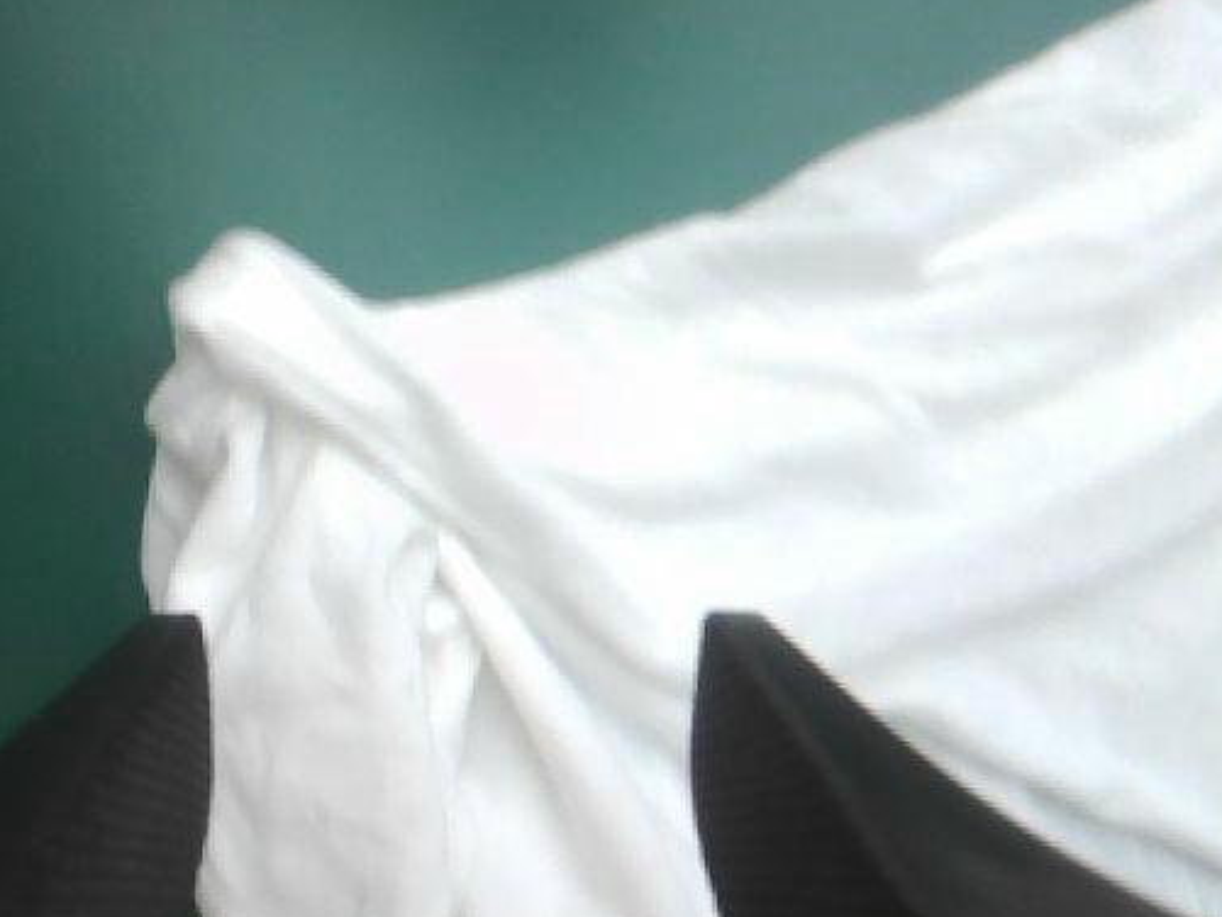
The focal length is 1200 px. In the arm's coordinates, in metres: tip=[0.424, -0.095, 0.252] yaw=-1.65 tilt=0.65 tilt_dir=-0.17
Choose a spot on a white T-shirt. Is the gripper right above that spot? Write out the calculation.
White T-shirt: at (415, 491)
Spot straight below the gripper: (415, 717)
Gap right in the picture: about 0.000 m
Gap up in the picture: about 0.048 m
Picture right, in the arm's axes = (cos(yaw), sin(yaw)) = (cos(-1.65), sin(-1.65)) = (-0.079, -0.997)
Picture up, in the arm's axes = (-sin(yaw), cos(yaw)) = (0.997, -0.079)
Move = gap right * picture right + gap up * picture up = 0.000 * (-0.079, -0.997) + 0.048 * (0.997, -0.079) = (0.048, -0.004) m
Goal = tip + move = (0.424, -0.095) + (0.048, -0.004) = (0.472, -0.099) m
Length of the move = sqrt(0.048^2 + (-0.004)^2) = 0.048 m
Lined up (within 0.02 m)? 0.048 >= 0.02, so no
